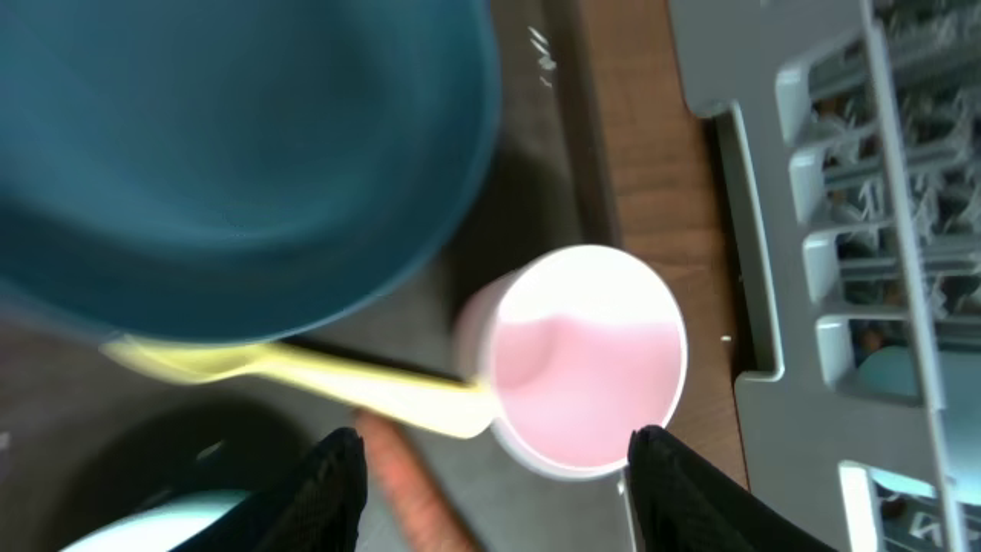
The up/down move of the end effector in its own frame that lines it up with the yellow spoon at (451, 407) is 8.2 cm down.
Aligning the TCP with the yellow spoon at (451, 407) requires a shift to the left.
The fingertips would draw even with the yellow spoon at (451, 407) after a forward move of 10.8 cm.
